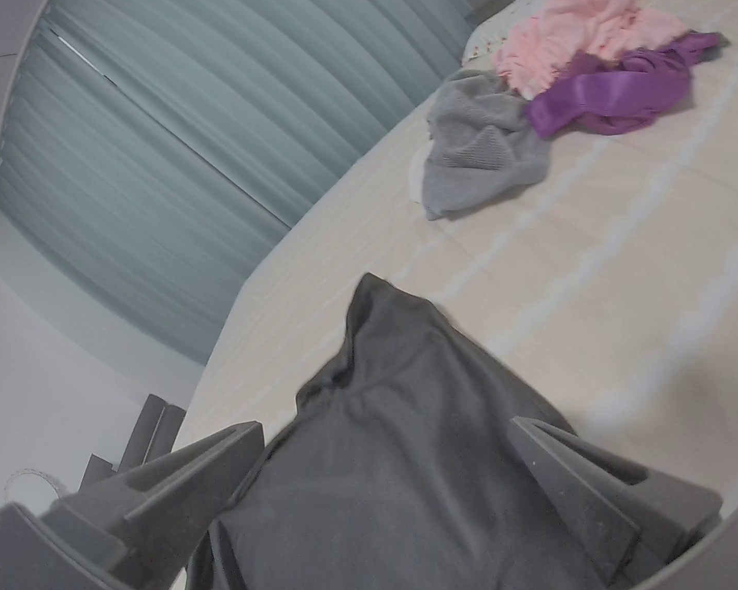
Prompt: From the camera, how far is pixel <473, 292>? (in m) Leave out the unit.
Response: 0.204

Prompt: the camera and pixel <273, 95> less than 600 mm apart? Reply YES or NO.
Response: NO

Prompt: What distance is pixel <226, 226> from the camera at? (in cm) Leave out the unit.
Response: 150.3

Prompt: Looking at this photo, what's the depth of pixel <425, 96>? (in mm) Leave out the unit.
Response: 1176

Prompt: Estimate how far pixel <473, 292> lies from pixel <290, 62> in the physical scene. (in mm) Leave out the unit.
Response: 1479

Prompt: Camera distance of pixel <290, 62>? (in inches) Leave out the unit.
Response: 40.6

